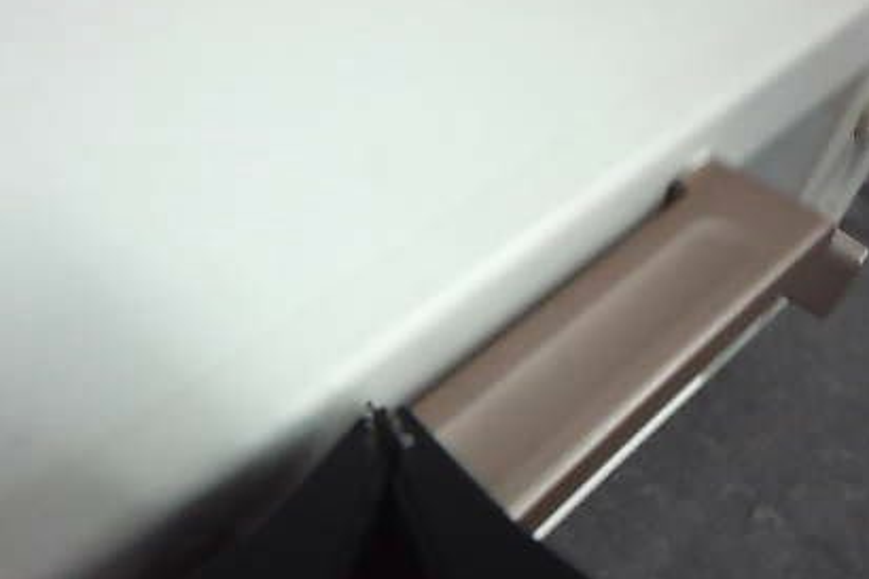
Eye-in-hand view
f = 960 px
| in-plane offset from the tool axis to the handle (millimetres) | right: 43, then up: 2 |
| fingertip approach offset of the handle (millimetres) | 43 |
